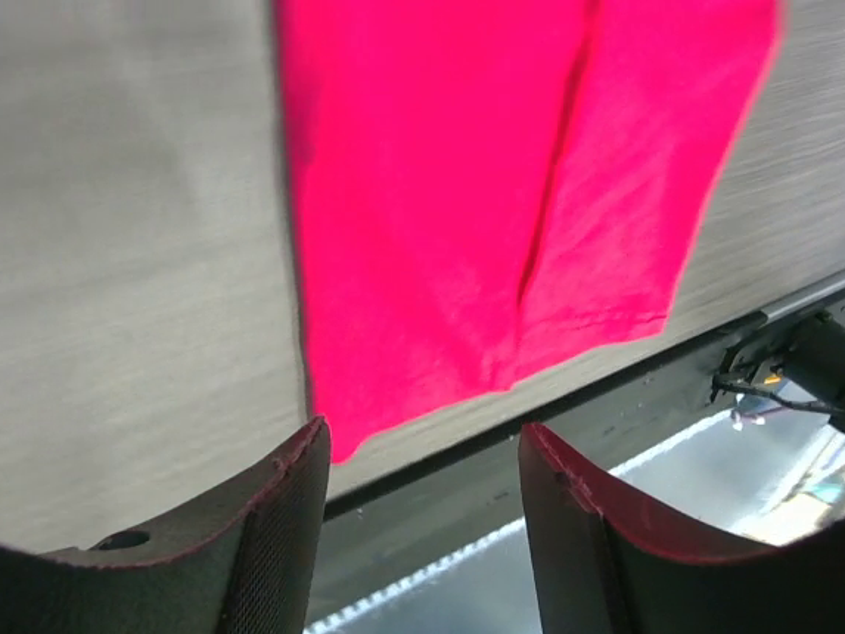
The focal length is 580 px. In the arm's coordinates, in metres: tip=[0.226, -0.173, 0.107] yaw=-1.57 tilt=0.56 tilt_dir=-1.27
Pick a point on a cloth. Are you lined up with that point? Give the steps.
Cloth: at (506, 162)
Where the gripper would land: (299, 264)
Gap right in the image ≈ 0.088 m
Gap up in the image ≈ 0.020 m
Image right, in the arm's axes = (cos(yaw), sin(yaw)) = (cos(-1.57), sin(-1.57)) = (0.001, -1.000)
Image up, in the arm's axes = (-sin(yaw), cos(yaw)) = (1.000, 0.001)
Move = gap right * image right + gap up * image up = 0.088 * (0.001, -1.000) + 0.020 * (1.000, 0.001) = (0.020, -0.088) m
New position = tip + move = (0.226, -0.173) + (0.020, -0.088) = (0.246, -0.261) m
Length of the move = sqrt(0.020^2 + (-0.088)^2) = 0.090 m
Lined up (within 0.02 m)? 0.090 >= 0.02, so no
